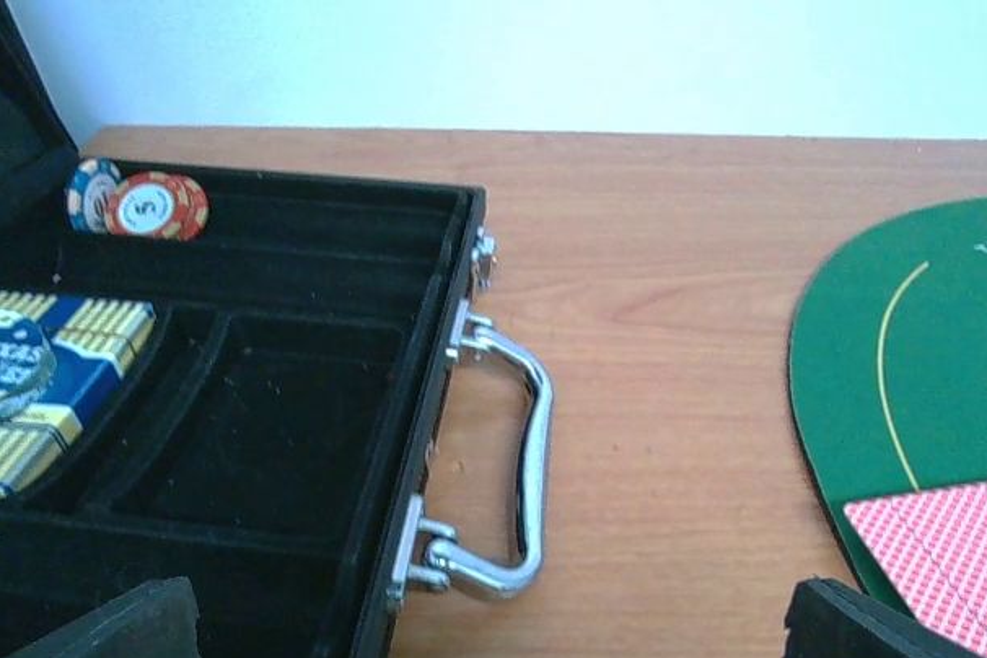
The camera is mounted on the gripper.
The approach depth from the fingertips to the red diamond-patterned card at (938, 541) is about 8.6 centimetres.
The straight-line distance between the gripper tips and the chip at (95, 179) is 30.1 centimetres.
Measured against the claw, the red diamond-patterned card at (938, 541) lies right.
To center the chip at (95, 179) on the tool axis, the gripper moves 18.4 centimetres left and 3.9 centimetres up.
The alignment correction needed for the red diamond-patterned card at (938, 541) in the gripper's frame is 13.8 centimetres right and 5.2 centimetres down.
